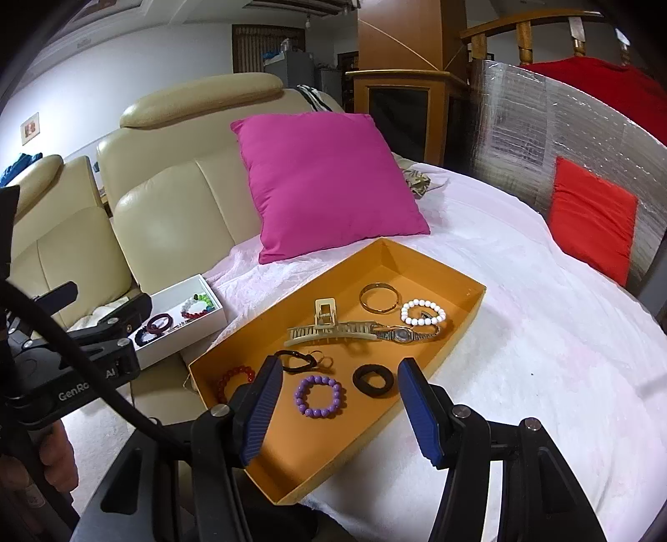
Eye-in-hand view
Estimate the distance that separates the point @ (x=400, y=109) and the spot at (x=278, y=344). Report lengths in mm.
Approx. 980 millimetres
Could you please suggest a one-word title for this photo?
Accessories
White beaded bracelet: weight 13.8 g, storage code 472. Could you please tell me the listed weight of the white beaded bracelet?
13.8 g
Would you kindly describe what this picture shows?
A gripper's dark jaws reach toward an open box of bracelets and other accessories on a white-covered surface, with cushions and cream leather seats behind.
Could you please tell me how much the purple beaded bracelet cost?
I can't tell its price from the photo.
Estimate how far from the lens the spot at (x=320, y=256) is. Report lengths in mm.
Approx. 511 millimetres
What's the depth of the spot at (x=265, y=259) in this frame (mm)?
Approx. 505 millimetres
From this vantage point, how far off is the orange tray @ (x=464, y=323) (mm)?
Approx. 289 millimetres
